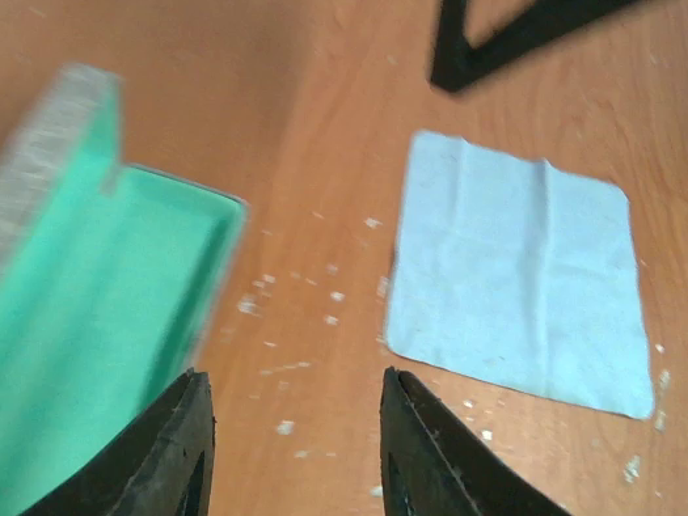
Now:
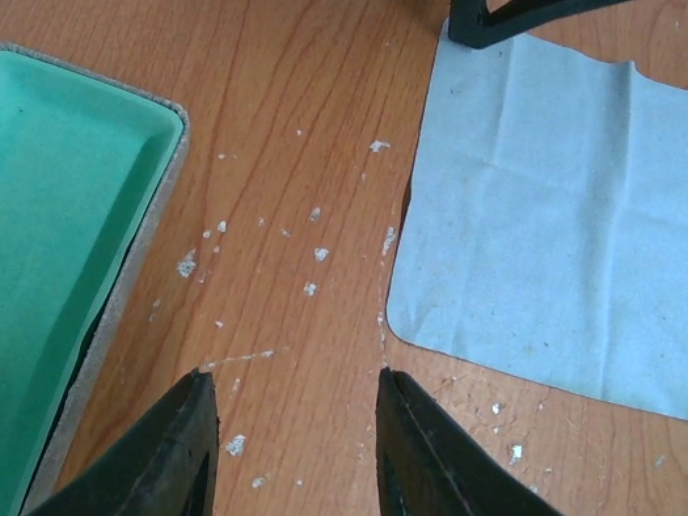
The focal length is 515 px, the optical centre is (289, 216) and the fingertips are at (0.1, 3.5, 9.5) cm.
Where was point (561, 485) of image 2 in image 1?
[521, 460]
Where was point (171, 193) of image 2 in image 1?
[234, 256]
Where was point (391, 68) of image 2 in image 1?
[378, 172]
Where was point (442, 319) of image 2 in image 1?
[425, 340]
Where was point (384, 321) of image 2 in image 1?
[384, 342]
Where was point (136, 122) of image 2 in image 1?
[211, 210]
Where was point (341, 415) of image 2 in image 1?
[356, 407]
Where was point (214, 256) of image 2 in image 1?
[264, 298]
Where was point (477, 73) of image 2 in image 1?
[438, 172]
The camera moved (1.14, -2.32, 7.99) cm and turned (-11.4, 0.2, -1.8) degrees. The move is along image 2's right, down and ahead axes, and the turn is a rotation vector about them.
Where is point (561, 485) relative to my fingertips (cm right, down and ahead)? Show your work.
Match in image 1: (521, 460)
Lens distortion: small
Corrected for the turn = (521, 460) rotated by (11.4, -0.2, 1.8) degrees = (497, 350)
Disparity in y = 350 - 485 = -135 px
Pixels from centre = 350 - 216 = 134 px
Depth = (focal length * move down - pixels from centre * move ahead) / disparity = (515 * (-2.32) - 134 * 7.99) / (-135) = (-1194.8 - 1070.66) / (-135) = -2265.46 / (-135) = 16.8 cm
Right of the camera: about 9.1 cm
Down from the camera: about 9.0 cm
Offset = (right, down, depth) - fingertips = (9.1, 9.0, 16.8) - (0.1, 3.5, 9.5) = (9.0, 5.5, 7.3) cm
Between the fingers? no
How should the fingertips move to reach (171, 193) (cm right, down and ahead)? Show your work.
Match in image 1: (234, 256)
Lens distortion: small
Corrected for the turn = (234, 256) rotated by (11.4, -0.2, 1.8) degrees = (232, 151)
Disparity in x = 232 - 171 = 61 px
Pixels from centre = 232 - 289 = -57 px
Depth = (focal length * move right - pixels from centre * move ahead) / disparity = (515 * 1.14 - (-57) * 7.99) / 61 = (587.1 - (-455.43)) / 61 = 1042.53 / 61 = 17.1 cm
Right of the camera = (x - centre x) * depth / focal length = (171 - 289) * 17.1 / 515 = -3.9 cm
Down from the camera = (y - centre y) * depth / focal length = (193 - 216) * 17.1 / 515 = -0.8 cm
Offset = (right, down, depth) - fingertips = (-3.9, -0.8, 17.1) - (0.1, 3.5, 9.5) = (-4.0, -4.3, 7.6) cm
Between the fingers? no
